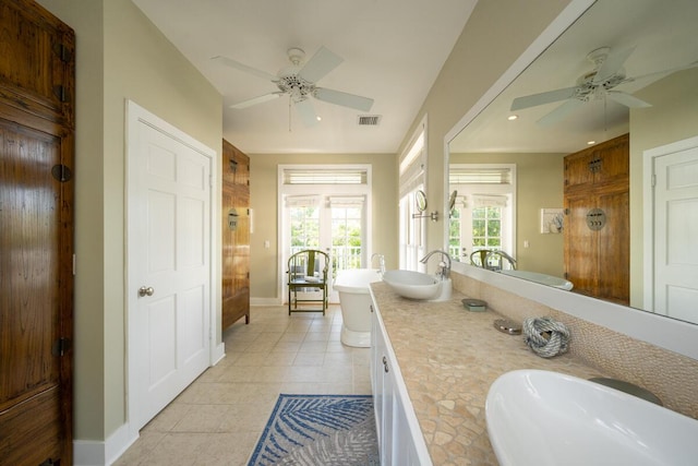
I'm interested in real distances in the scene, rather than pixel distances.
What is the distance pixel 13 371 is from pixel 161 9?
2131 millimetres

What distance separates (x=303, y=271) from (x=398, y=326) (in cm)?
343

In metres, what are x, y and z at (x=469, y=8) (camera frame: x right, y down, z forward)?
(0.75, -1.39, 1.62)

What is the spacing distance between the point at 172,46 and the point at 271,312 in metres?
3.51

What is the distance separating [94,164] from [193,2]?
1.15 metres

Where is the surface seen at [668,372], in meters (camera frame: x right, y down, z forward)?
(0.75, 0.33, 0.61)

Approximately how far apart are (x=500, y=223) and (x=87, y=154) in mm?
2278

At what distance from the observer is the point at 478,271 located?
1.59 meters

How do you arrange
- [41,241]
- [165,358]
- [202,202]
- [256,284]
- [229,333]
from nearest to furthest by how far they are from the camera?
[41,241]
[165,358]
[202,202]
[229,333]
[256,284]

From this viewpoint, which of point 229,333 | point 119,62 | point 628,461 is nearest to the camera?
point 628,461

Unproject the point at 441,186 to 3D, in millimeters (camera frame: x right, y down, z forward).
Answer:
(753, -383, 2139)

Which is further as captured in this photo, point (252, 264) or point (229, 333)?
point (252, 264)

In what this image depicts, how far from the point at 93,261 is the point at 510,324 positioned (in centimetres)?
212

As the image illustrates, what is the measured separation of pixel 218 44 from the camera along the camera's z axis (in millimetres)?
1975

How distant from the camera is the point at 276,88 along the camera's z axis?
2.66 m

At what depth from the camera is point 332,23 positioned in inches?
69.3

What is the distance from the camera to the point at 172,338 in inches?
78.2

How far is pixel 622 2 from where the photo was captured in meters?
0.73

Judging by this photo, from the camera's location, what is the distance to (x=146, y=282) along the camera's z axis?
5.68 feet

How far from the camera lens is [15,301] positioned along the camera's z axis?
3.87 ft

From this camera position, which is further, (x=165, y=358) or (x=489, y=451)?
(x=165, y=358)

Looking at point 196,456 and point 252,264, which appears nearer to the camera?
point 196,456

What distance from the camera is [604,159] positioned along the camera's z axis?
0.81 m
